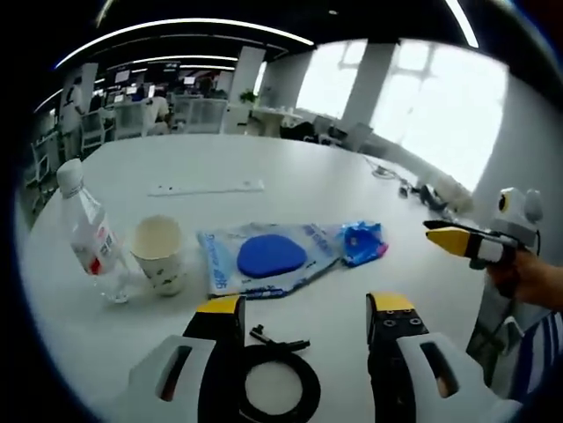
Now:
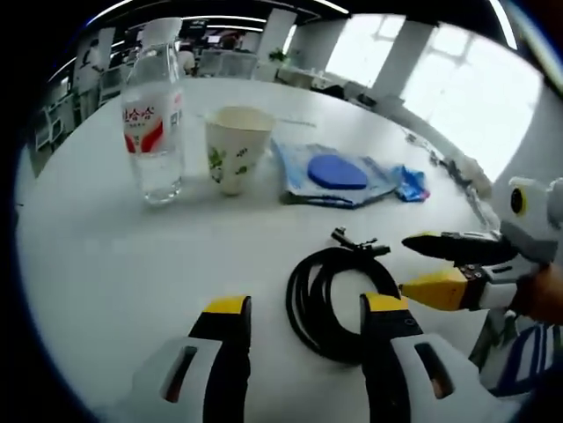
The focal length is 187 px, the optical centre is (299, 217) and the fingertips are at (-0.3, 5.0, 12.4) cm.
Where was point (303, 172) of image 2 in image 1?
[232, 263]
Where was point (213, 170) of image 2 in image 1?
[148, 279]
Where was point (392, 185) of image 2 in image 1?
[334, 256]
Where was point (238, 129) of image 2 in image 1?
[150, 260]
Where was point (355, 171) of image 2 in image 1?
[292, 248]
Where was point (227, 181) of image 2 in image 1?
[159, 288]
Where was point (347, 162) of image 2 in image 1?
[283, 238]
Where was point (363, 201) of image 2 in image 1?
[293, 287]
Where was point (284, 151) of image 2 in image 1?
[213, 243]
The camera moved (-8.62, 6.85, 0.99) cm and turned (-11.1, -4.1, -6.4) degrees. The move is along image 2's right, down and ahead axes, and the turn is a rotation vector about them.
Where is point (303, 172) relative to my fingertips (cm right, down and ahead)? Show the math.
In image 1: (232, 263)
Lens distortion: too large to triangulate
Depth by eye ≈ 24.8 cm
Right of the camera = (x − centre x) × depth ÷ focal length = (303 − 299) × 24.8 ÷ 187 = 0.5 cm
Down from the camera = (y − centre y) × depth ÷ focal length = (172 − 217) × 24.8 ÷ 187 = -6.0 cm
Offset = (right, down, depth) − fingertips = (0.5, -6.0, 24.8) − (-0.3, 5.0, 12.4) = (0.8, -11.0, 12.4) cm
Is that point where the fingertips would close? no
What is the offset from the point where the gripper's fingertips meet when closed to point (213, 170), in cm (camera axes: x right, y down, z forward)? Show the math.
In image 1: (148, 279)
Lens distortion: too large to triangulate
Depth by eye ≈ 17.2 cm
Right of the camera ≈ -8.8 cm
Down from the camera ≈ -4.8 cm
Offset = (right, down, depth) − fingertips = (-8.8, -4.8, 17.2) − (-0.3, 5.0, 12.4) = (-8.5, -9.8, 4.8) cm
Is that point where the fingertips would close? no
